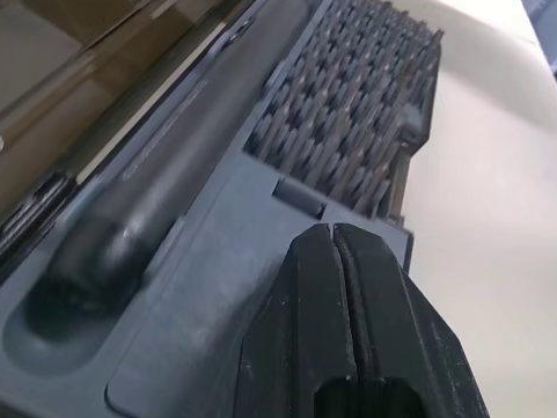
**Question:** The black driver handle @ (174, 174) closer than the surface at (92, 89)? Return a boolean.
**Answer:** True

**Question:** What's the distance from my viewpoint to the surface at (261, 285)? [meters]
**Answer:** 0.101

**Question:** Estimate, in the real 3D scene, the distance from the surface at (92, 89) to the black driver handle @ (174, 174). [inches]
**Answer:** 2.0

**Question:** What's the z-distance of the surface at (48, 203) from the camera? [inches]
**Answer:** 4.1

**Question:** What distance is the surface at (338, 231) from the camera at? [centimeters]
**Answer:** 9.2

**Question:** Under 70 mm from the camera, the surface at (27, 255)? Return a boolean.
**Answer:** False

